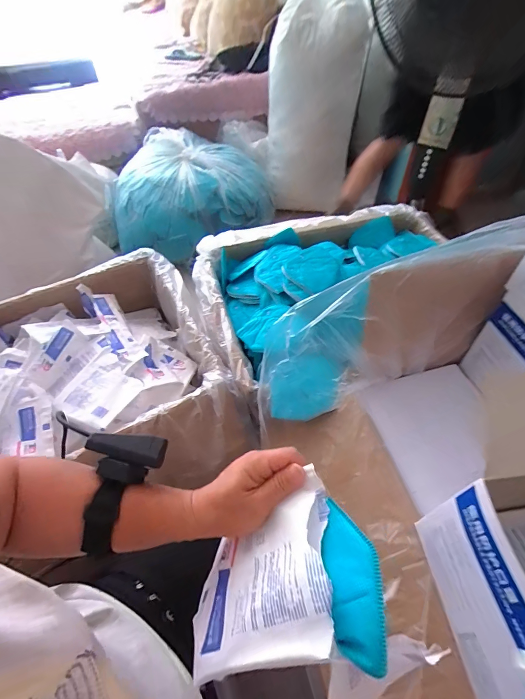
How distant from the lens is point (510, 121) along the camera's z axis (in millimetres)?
1217

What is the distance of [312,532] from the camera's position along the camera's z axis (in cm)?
26.6

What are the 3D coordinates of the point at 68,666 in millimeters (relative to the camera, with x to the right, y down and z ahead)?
(-110, 180, 197)

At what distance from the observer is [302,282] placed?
0.640m

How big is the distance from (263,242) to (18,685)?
2.662 ft

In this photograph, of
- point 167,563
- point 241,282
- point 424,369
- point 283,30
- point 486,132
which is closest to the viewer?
point 167,563

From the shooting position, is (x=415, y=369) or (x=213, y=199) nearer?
(x=415, y=369)

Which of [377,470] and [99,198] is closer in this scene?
[377,470]

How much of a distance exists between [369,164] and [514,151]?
603 millimetres

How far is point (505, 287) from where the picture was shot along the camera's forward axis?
19.37 inches

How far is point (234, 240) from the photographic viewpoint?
33.67 inches

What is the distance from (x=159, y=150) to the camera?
1.484m

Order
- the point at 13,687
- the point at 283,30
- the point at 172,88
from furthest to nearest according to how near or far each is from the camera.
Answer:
the point at 172,88 → the point at 283,30 → the point at 13,687

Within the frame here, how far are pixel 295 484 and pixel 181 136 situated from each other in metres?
1.670

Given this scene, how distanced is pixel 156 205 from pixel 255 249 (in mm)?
778

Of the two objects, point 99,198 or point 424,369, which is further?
point 99,198

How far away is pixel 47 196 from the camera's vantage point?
108.8cm

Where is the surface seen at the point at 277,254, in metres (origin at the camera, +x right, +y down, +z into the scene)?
(0.033, -0.204, 0.749)

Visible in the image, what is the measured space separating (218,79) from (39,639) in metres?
2.240

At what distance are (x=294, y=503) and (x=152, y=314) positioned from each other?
2.342 feet

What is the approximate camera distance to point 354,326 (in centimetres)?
50.7

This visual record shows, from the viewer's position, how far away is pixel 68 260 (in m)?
1.344

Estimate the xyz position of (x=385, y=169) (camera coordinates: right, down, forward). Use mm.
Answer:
(542, -794, 1536)
